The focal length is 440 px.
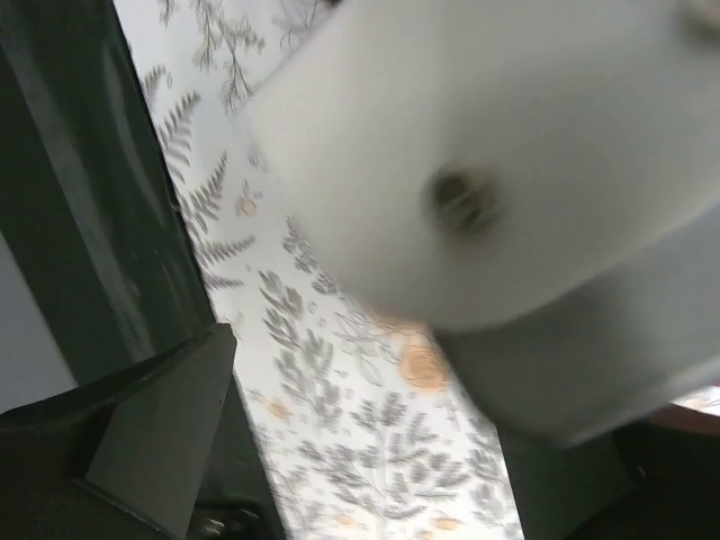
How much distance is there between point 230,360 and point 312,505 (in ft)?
0.671

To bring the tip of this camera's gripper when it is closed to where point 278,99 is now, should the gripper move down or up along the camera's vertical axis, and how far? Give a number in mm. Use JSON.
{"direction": "up", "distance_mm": 35}

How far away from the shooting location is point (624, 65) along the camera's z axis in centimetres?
2.8

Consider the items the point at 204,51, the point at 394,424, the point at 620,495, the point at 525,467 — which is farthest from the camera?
the point at 394,424

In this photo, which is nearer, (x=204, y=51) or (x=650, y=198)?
(x=650, y=198)

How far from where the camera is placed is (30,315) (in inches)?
11.11

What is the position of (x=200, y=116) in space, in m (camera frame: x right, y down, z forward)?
(-0.076, -0.075, 0.209)

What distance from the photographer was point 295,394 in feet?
0.867

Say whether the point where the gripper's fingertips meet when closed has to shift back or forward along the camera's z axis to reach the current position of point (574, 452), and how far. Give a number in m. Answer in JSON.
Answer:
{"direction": "back", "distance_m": 0.066}

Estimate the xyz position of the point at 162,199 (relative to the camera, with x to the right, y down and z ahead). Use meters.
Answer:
(-0.103, -0.039, 0.230)

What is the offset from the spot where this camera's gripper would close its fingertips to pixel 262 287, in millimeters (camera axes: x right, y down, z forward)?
(-51, -12, 90)

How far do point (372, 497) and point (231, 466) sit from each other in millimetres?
99

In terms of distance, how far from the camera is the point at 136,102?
0.212 m

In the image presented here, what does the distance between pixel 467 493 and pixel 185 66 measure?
0.280 m

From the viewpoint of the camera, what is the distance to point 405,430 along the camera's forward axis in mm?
259

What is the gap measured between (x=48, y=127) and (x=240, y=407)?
18.9 centimetres

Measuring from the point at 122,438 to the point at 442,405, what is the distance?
7.66 inches

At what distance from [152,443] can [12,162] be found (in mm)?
230

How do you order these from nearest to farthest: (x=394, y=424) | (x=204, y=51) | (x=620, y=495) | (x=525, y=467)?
1. (x=620, y=495)
2. (x=525, y=467)
3. (x=204, y=51)
4. (x=394, y=424)

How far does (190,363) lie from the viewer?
0.111 m

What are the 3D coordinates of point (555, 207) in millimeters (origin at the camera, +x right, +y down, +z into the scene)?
(14, -5, 31)

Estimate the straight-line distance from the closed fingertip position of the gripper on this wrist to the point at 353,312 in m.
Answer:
0.085

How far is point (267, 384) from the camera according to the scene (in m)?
0.266

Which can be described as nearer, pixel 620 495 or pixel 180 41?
pixel 620 495

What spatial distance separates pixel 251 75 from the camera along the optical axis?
19.7 centimetres

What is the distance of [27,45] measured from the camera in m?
0.211

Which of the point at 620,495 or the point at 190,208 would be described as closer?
the point at 620,495
